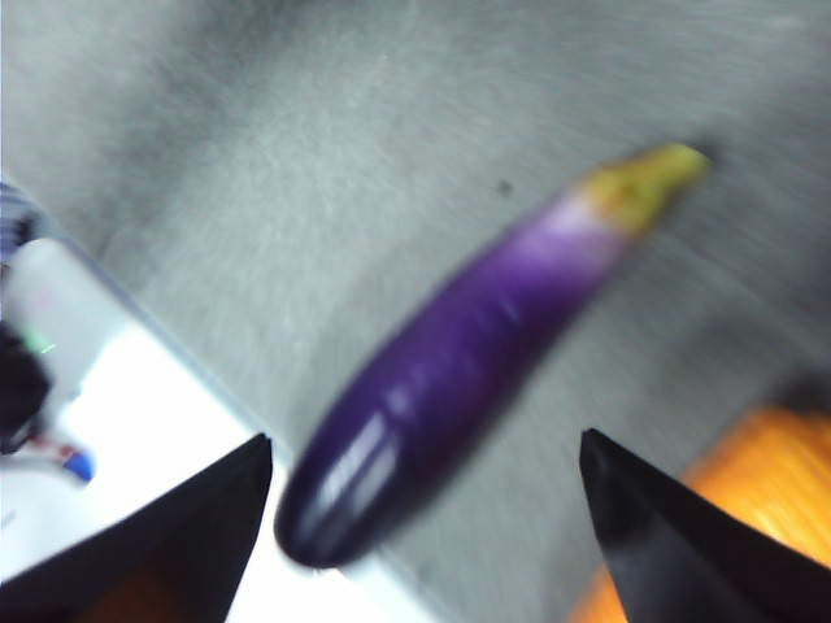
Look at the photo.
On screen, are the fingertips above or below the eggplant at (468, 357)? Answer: In the image, the fingertips are below the eggplant at (468, 357).
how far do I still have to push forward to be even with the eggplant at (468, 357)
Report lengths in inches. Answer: Close to 3.1 inches.
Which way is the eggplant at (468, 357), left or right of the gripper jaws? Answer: Confirmed: right.
